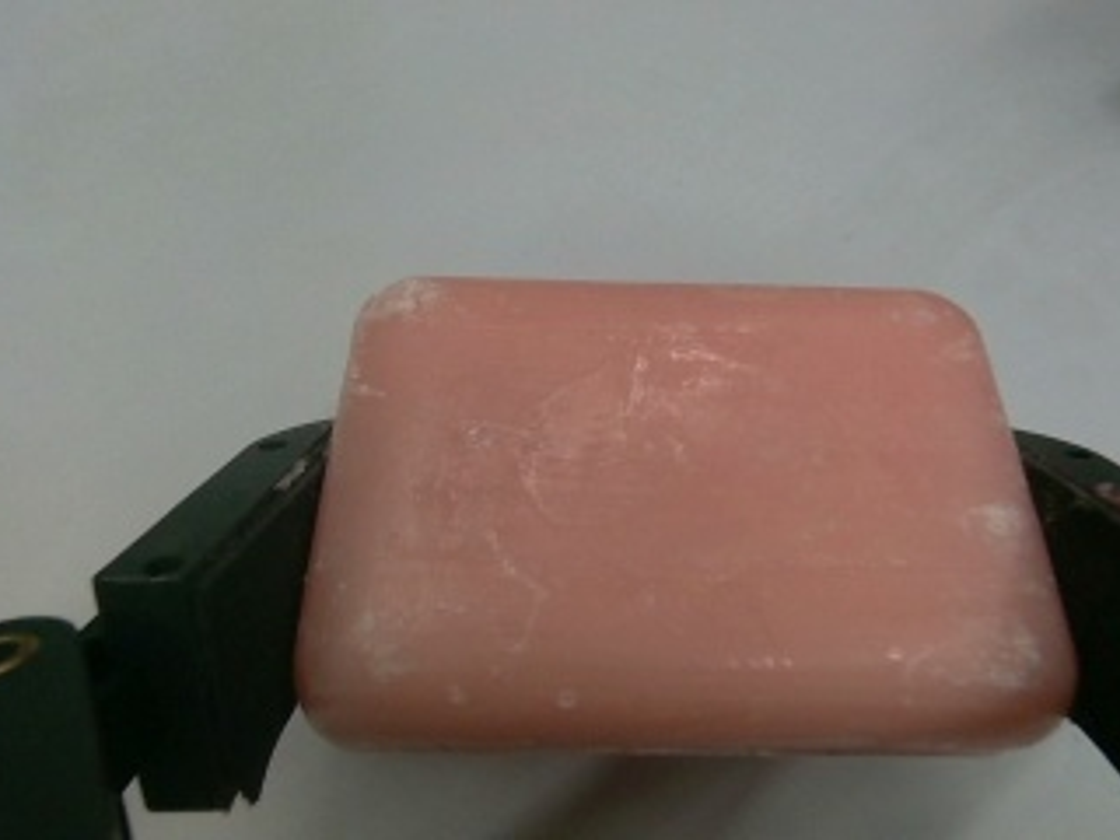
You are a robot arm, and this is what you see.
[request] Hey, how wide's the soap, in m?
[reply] 0.048
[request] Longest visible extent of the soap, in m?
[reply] 0.072
